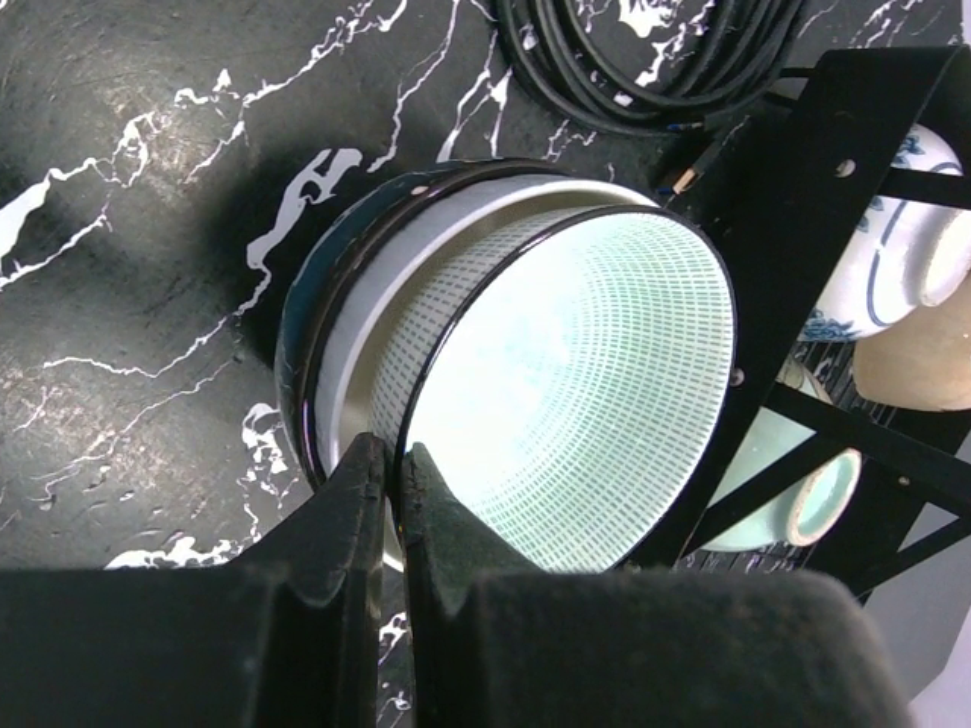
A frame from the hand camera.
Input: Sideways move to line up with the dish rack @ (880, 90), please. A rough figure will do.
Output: Right 20 cm.
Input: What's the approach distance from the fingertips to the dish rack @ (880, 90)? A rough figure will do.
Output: Around 18 cm.
